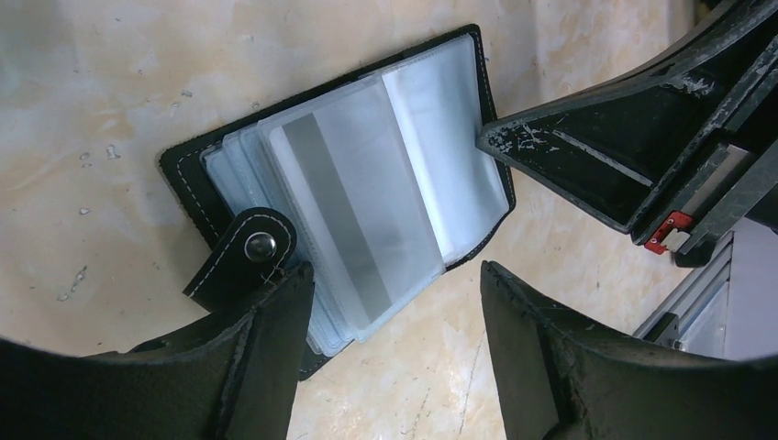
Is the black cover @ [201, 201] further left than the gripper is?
yes
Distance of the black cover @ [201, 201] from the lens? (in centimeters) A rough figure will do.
From where the picture was taken, the black cover @ [201, 201] is about 13 centimetres away.
